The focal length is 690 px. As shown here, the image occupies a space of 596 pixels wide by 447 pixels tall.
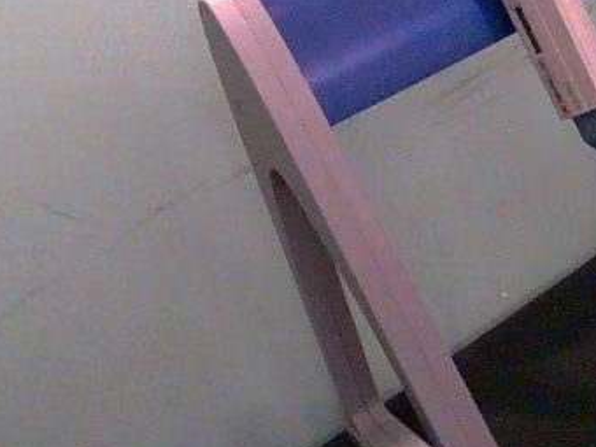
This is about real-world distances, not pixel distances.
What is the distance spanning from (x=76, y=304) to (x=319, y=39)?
254 millimetres

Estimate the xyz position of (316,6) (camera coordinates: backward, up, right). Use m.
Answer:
(-0.187, 0.060, 0.005)

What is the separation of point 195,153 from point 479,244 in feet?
0.629

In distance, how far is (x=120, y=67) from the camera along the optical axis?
0.354m

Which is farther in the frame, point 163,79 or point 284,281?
point 284,281

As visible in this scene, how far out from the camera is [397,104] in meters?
0.404

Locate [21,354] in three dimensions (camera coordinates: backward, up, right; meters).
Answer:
(-0.386, -0.071, -0.151)

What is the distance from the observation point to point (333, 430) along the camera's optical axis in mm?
461

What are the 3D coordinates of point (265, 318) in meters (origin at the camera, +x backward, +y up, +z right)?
(-0.422, -0.056, -0.019)

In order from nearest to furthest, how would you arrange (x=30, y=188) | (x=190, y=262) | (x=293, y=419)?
(x=30, y=188) → (x=190, y=262) → (x=293, y=419)

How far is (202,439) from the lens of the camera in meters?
0.434

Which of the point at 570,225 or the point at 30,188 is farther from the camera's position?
the point at 570,225

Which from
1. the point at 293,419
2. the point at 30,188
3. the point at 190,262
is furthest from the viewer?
the point at 293,419

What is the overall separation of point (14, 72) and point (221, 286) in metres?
0.163

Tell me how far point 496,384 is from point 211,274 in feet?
0.555

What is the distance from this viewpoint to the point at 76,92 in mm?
351

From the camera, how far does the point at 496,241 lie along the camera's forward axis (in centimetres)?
44.9

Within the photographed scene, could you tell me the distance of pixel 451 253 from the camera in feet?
1.442

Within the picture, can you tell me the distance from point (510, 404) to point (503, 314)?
0.165 meters

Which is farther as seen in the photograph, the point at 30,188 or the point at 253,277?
the point at 253,277

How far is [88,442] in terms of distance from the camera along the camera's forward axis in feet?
1.349

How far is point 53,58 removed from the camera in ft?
1.125

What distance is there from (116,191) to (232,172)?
0.064 meters
